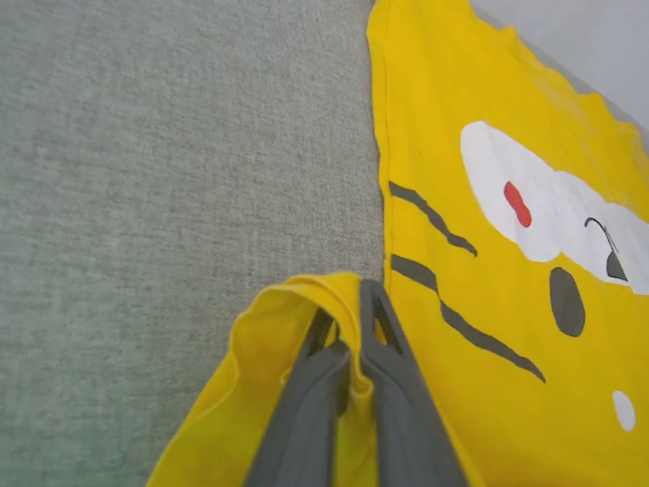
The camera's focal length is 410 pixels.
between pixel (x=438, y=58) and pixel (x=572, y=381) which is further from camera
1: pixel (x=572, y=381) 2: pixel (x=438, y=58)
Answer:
2
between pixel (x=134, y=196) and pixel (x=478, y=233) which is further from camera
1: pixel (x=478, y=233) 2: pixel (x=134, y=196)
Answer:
1
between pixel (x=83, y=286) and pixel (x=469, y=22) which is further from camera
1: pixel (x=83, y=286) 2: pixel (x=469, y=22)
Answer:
2
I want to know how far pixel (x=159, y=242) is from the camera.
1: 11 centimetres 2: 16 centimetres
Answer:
1
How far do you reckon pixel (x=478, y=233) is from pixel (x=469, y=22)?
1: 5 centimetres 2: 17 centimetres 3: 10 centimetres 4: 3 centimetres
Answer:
2
